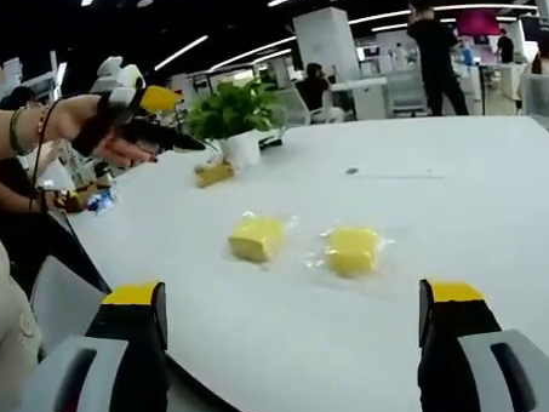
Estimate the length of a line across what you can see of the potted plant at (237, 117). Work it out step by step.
Physical size ≈ 27.1 cm
Edges: (218, 143), (262, 85)
Apparent size = √((262 − 218)² + (143 − 85)²) = 73 px
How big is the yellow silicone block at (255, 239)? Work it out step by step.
Physical size ≈ 9.6 cm
Edges: (229, 239), (281, 239)
Apparent size = 281 − 229 = 52 px
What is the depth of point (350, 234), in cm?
38.2
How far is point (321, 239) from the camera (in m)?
0.450
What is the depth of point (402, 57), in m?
5.008
